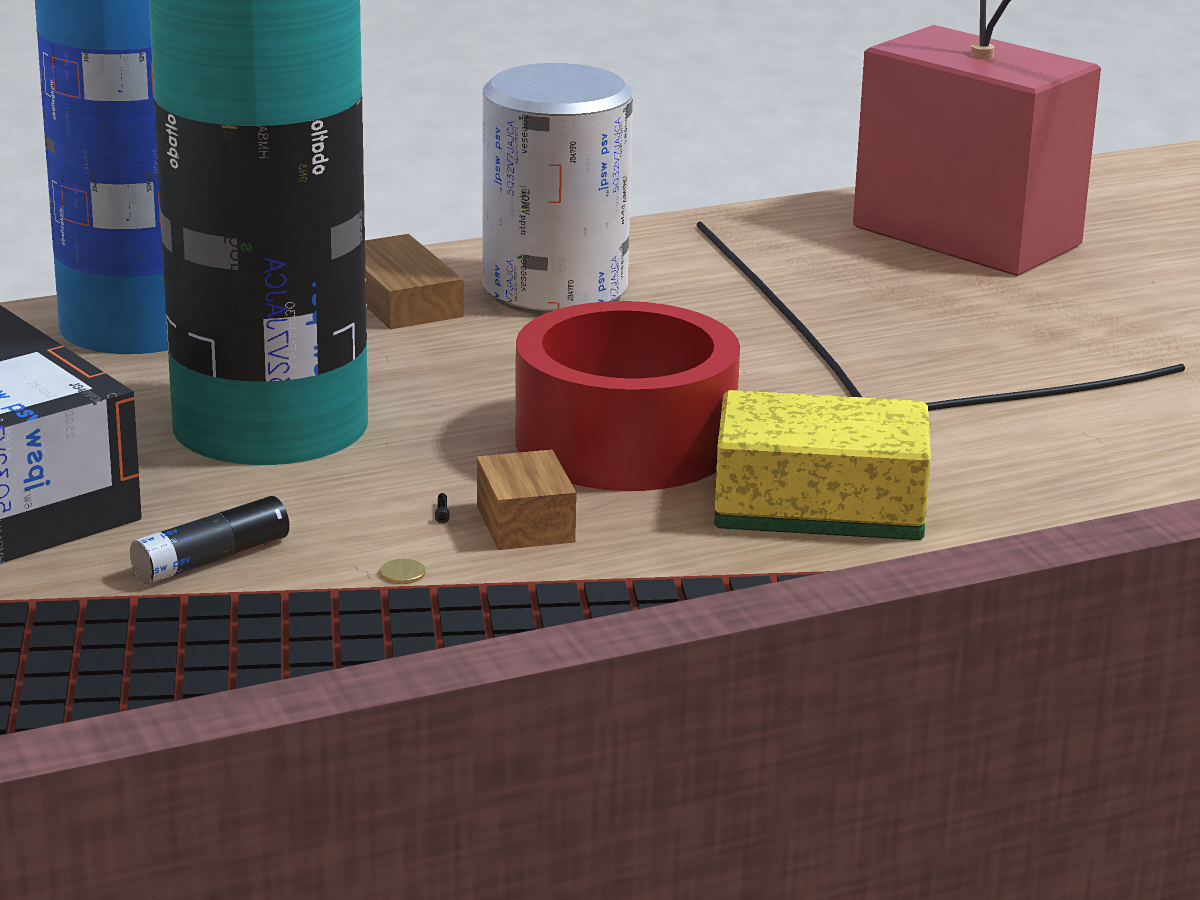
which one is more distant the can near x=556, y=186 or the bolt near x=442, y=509 The can.
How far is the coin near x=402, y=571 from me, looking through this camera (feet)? 3.4 feet.
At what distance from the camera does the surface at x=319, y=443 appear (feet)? 3.7 feet.
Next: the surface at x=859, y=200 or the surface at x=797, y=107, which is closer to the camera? The surface at x=859, y=200.
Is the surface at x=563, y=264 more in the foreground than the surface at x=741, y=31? Yep.
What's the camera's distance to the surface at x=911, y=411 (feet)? 3.6 feet.
